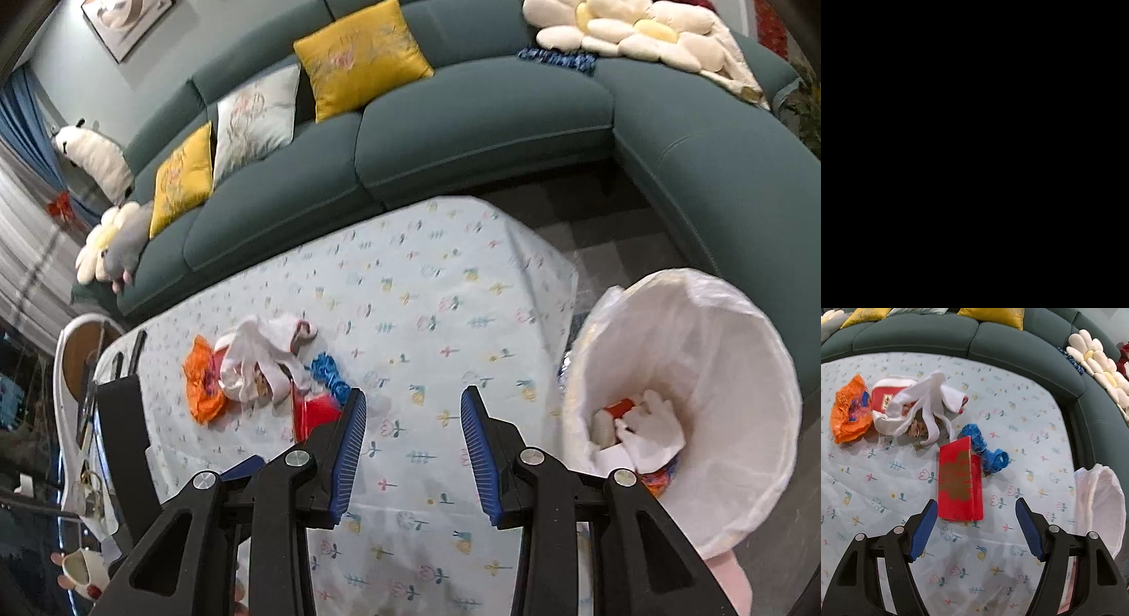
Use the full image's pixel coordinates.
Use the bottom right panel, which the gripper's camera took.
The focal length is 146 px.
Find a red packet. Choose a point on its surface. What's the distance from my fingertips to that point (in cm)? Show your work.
Where the fingertips would meet: at (975, 500), depth ≈ 13.1 cm
Red packet: at (960, 481), depth ≈ 15.5 cm
Ahead = object depth - fingertip depth = 15.5 - 13.1 = 2.4 cm
Right of the fingertips ≈ -1.6 cm
Down from the fingertips ≈ -1.4 cm
Straight-line distance = √(ahead² + right² + down²) = √(2.4² + (-1.6)² + (-1.4)²) = 3.2 cm
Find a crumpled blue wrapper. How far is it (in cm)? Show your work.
Position in the image: (987, 453)
Edge pixels: (961, 430), (1002, 469)
Size in pixels = √((1002 - 961)² + (469 - 430)²) = 57 px
Real size ≈ 7.9 cm
Distance = focal length · real size / size in pixels = 146 · 7.9 / 57 = 20.2 cm
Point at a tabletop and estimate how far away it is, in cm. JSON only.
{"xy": [857, 488], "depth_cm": 14.7}
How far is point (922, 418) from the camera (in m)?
0.171
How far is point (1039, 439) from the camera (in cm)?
24.9
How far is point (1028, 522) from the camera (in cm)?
8.8
